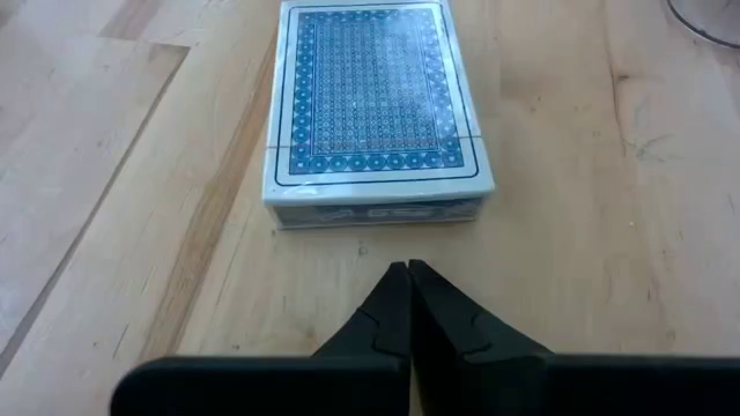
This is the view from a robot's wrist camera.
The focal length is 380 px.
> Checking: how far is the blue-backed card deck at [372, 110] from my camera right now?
10.6 cm.
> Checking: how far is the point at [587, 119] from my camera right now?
12.4 cm.
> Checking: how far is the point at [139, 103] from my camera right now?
13.0 cm.
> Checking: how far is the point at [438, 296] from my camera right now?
8.1 cm.
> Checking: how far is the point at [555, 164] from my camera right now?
11.6 cm.
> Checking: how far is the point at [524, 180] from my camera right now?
11.3 cm.
